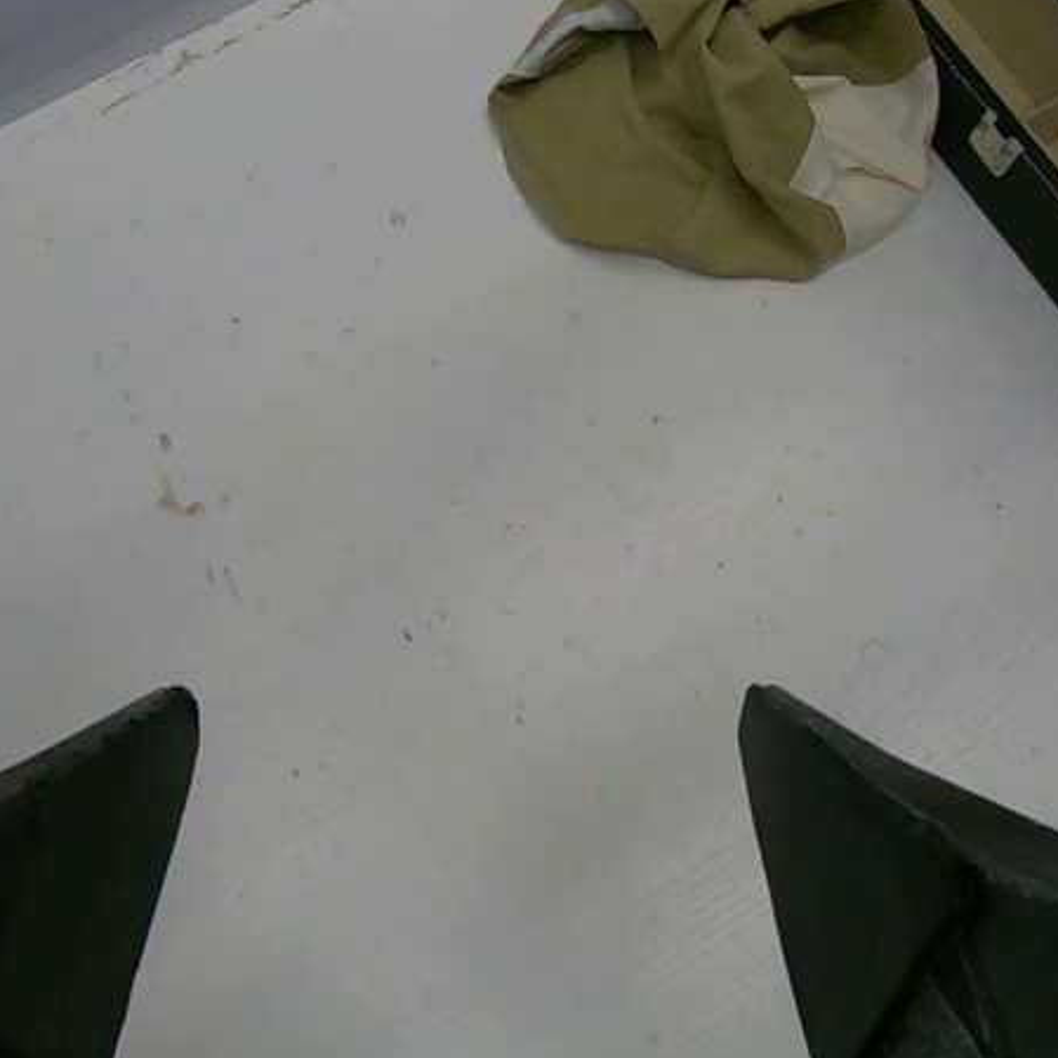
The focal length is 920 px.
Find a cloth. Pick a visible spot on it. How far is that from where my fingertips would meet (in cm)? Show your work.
Where the fingertips would meet: at (471, 699), depth ≈ 14.8 cm
Cloth: at (734, 126), depth ≈ 44.6 cm
Forward = object depth - fingertip depth = 44.6 - 14.8 = 29.8 cm
Right of the fingertips ≈ 11.2 cm
Down from the fingertips ≈ -23.0 cm
Straight-line distance = √(forward² + right² + down²) = √(29.8² + 11.2² + (-23.0)²) = 39.3 cm
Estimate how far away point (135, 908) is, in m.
0.121
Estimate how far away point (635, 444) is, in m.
0.446
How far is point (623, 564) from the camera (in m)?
0.432
